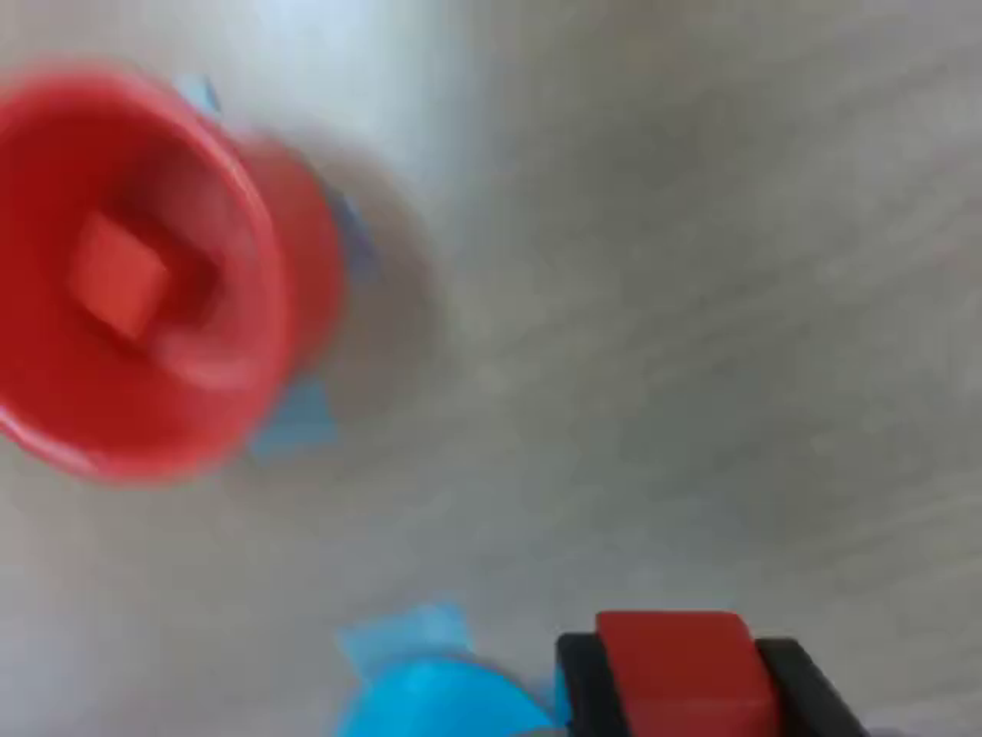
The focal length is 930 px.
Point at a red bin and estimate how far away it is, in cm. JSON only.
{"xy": [172, 275], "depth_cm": 27.6}
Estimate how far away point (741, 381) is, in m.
0.285
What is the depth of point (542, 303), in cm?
28.8
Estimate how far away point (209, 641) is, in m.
0.332
